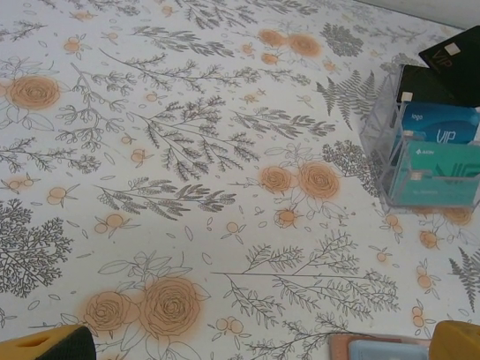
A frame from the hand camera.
Describe the move, relative to the hand, that would put the fingertips at the black VIP credit card at x=461, y=61.
It's 17.0cm to the right, 6.2cm up and 24.9cm forward.
if the hand moves 50cm straight ahead, does it still fall short of the teal card at x=421, y=184
True or false?
false
Tell me whether the teal card at x=421, y=184 sits left of the fingers. True or false?
false
